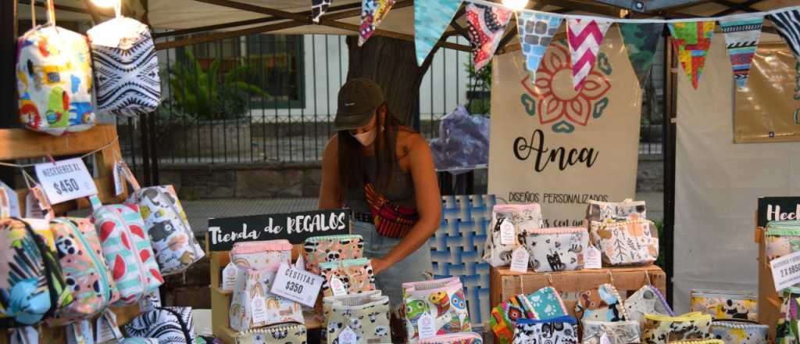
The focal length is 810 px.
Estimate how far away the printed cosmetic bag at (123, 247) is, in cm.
245.1
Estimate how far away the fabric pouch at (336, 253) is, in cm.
337.1
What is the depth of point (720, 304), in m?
3.740
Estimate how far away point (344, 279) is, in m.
3.307
